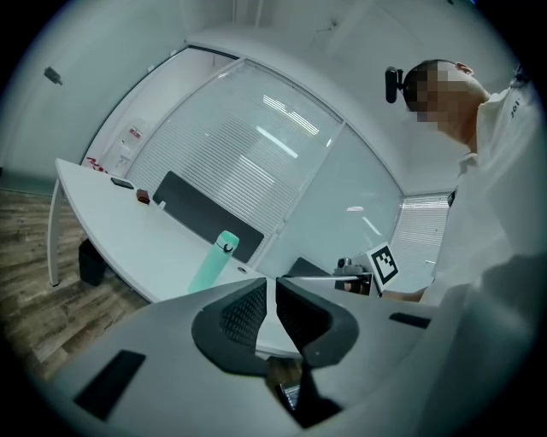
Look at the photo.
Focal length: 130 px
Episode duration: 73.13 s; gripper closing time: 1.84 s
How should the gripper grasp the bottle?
Gently around its middle, keeping it upright

Given the spot at pixel (260, 285) and the spot at pixel (185, 289), return the one closer to the camera.
The spot at pixel (260, 285)

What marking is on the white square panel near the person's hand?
It has a black and white blocky square marker.

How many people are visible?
There is one person visible.

Give me the depth of the bottle at (212, 261).
Approximately 33.5 cm

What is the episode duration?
The episode duration is 73.13 s.

